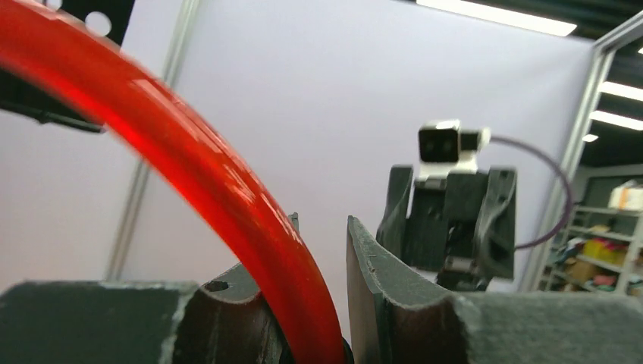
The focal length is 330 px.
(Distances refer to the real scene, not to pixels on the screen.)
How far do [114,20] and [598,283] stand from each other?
225.12 inches

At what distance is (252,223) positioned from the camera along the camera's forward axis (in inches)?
2.37

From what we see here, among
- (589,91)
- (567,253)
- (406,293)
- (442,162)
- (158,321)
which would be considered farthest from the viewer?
(567,253)

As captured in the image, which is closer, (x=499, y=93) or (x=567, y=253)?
(x=499, y=93)

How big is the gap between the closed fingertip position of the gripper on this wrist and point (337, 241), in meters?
0.685

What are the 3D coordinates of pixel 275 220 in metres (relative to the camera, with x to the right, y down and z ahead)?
(-0.010, 0.007, 0.064)

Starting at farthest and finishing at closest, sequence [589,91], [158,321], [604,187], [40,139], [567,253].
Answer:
[567,253] > [604,187] > [589,91] > [40,139] > [158,321]

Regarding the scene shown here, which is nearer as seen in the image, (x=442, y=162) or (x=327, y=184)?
(x=442, y=162)

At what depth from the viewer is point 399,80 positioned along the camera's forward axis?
806 millimetres

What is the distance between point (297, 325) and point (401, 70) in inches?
32.35

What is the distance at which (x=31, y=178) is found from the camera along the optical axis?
629mm

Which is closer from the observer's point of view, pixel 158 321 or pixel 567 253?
pixel 158 321

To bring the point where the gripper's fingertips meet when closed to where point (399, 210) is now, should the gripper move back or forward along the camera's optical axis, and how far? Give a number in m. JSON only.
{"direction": "forward", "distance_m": 0.137}

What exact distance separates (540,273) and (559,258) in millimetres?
5383

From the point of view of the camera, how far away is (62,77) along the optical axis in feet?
0.163

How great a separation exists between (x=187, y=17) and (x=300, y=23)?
30.5 cm

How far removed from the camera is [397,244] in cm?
28.7

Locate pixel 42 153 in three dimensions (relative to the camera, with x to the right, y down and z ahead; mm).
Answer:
(-560, -62, 636)

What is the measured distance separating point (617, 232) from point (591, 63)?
192.84 inches

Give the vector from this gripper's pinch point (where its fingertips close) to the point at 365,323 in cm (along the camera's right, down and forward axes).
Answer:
(1.1, 1.8, -6.6)

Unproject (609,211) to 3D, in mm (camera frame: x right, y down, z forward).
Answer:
(3803, 351, 4374)

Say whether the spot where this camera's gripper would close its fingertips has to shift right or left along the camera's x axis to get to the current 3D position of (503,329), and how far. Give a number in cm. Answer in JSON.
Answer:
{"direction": "right", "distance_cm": 1.9}

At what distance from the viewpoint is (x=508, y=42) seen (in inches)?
30.43

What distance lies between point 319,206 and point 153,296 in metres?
0.797

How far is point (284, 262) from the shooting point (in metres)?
0.065

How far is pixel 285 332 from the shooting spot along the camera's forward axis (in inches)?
2.77

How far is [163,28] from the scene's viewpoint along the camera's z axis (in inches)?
32.52
